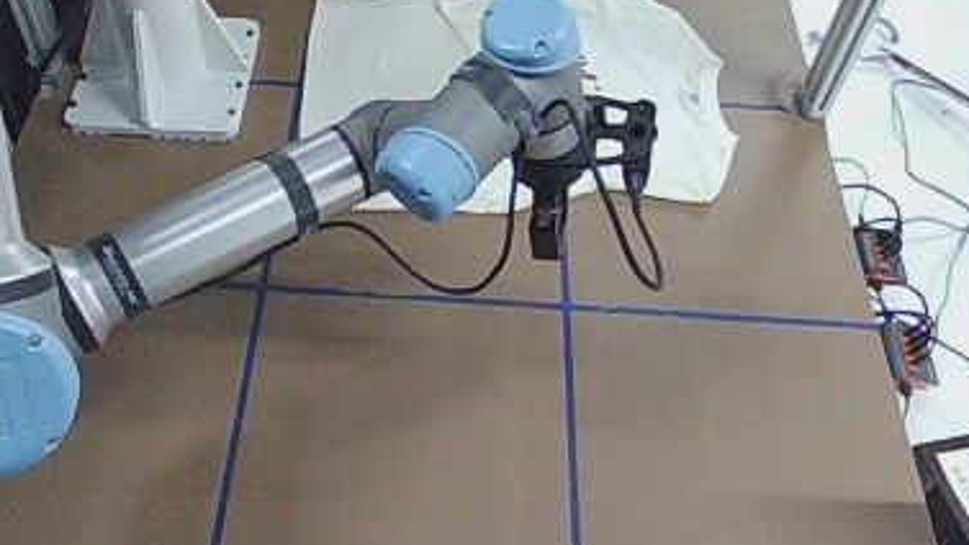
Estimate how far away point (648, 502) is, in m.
1.076
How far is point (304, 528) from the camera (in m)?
1.060
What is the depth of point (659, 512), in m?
1.067
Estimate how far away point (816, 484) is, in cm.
108.9
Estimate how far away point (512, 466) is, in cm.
110.4
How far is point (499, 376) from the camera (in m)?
1.173
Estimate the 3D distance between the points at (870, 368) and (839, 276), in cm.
14.5
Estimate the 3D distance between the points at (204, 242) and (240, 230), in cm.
3.2
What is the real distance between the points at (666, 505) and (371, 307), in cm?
43.5
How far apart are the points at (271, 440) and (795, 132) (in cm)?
90.3
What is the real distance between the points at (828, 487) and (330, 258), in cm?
67.1
